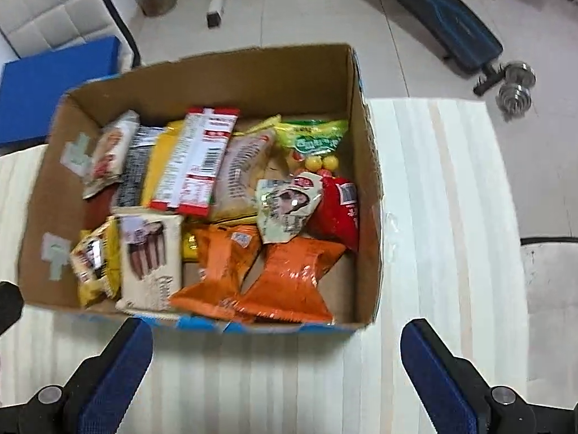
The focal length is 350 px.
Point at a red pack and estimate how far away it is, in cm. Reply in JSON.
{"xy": [335, 219], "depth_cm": 30.6}
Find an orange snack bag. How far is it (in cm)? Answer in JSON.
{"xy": [285, 291], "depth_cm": 29.4}
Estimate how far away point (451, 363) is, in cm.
8.2
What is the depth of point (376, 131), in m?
0.385
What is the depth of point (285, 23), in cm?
142.8
